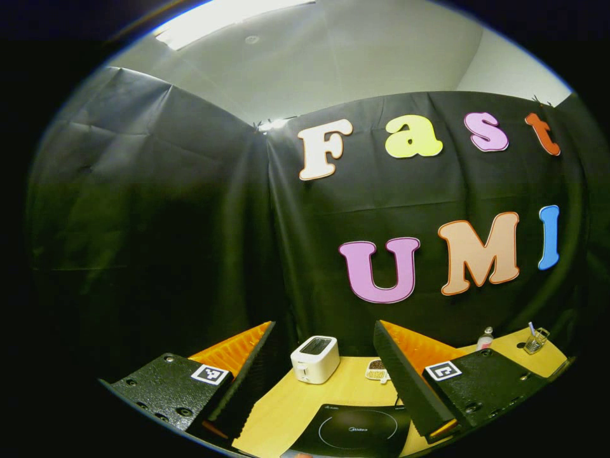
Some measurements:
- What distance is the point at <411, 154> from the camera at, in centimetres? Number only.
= 63.8
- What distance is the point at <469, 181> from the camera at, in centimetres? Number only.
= 53.1
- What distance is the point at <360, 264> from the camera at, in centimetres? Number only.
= 73.2
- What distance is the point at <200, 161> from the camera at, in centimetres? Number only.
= 57.3
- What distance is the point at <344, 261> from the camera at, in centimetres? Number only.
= 77.0
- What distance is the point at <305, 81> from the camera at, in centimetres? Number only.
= 105.1
